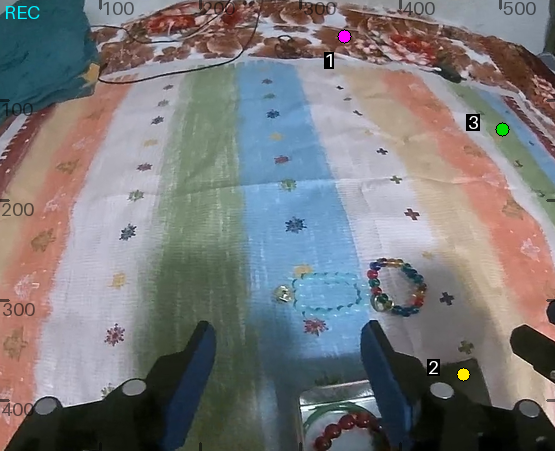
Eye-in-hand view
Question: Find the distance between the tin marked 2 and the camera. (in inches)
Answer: 7.4 in

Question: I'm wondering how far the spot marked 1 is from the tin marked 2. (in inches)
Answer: 32.7 in

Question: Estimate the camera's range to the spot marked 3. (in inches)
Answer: 21.9 in

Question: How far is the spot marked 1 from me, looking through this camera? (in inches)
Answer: 29.0 in

